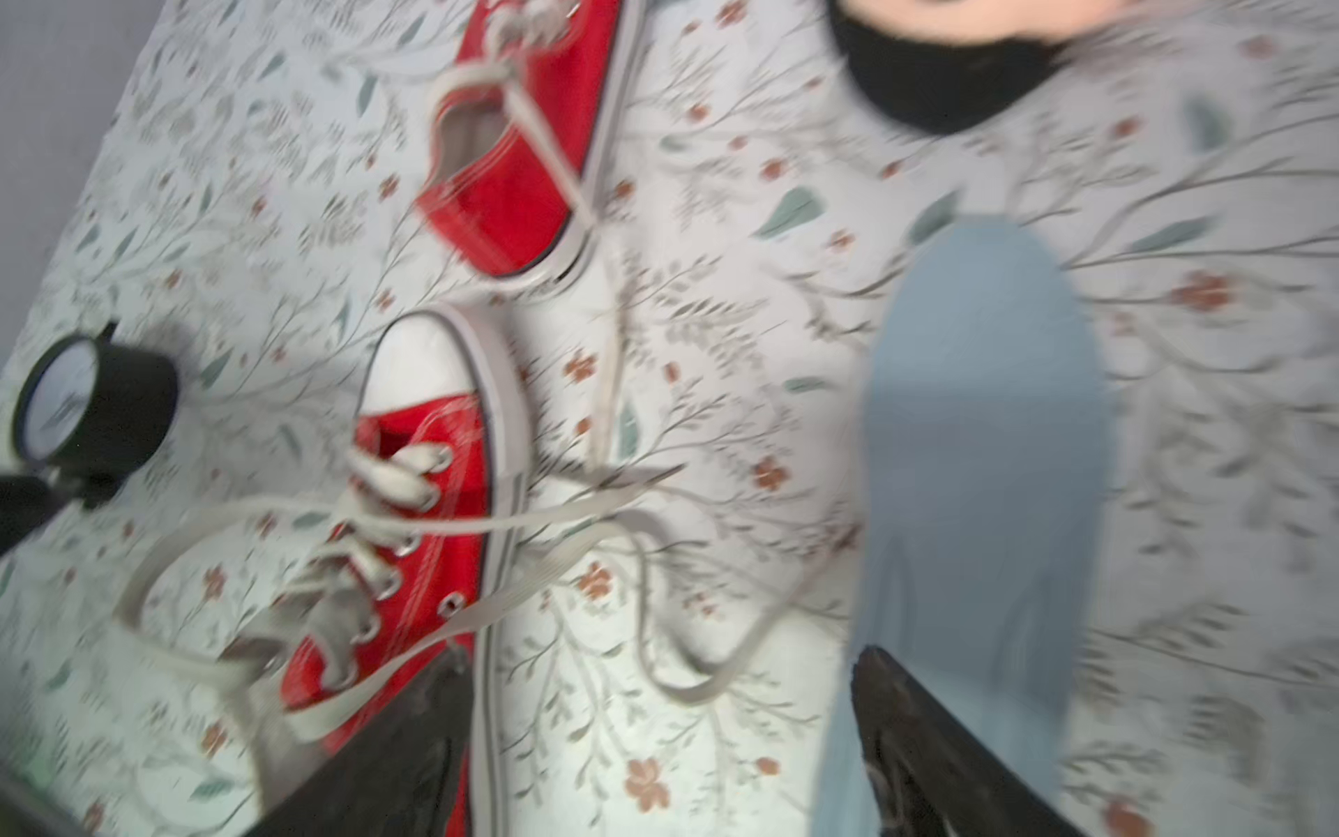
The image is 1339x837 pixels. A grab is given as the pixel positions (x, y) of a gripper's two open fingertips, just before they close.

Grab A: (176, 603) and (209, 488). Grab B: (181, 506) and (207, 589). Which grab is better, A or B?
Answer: B

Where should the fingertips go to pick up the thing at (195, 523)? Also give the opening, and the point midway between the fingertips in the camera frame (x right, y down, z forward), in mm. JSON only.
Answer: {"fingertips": [[169, 511], [220, 582]], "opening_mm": 71, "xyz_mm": [-282, 76, 280]}

